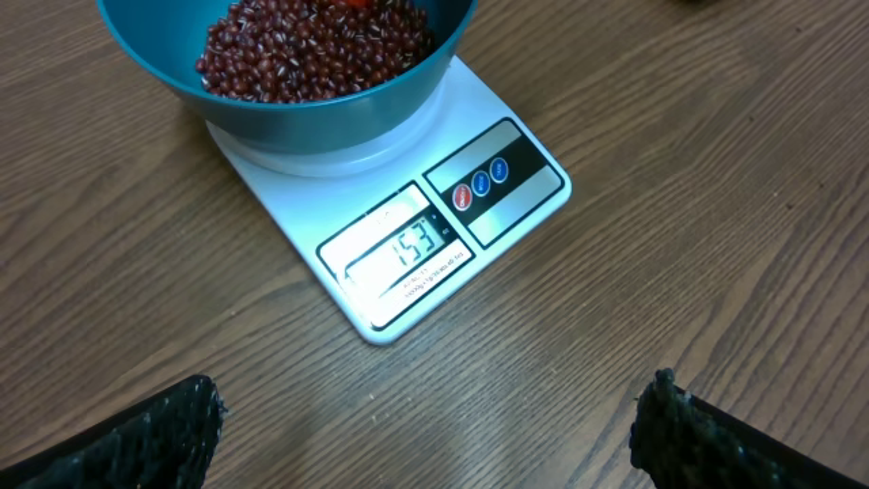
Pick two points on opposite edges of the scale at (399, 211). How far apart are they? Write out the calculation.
Real size ≈ 15.0 cm
Opposite edges: (291, 240), (490, 89)
Apparent size = √((490 - 291)² + (240 - 89)²) = 250 px
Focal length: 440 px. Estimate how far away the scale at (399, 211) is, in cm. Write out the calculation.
Distance = focal length × real size / apparent size = 440 × 15.0 / 250 = 26.4 cm
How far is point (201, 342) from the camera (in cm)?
23.0
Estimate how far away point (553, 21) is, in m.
0.328
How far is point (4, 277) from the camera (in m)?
0.235
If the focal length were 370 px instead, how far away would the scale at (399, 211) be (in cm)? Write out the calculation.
Distance = focal length × real size / apparent size = 370 × 15.0 / 250 = 22.2 cm
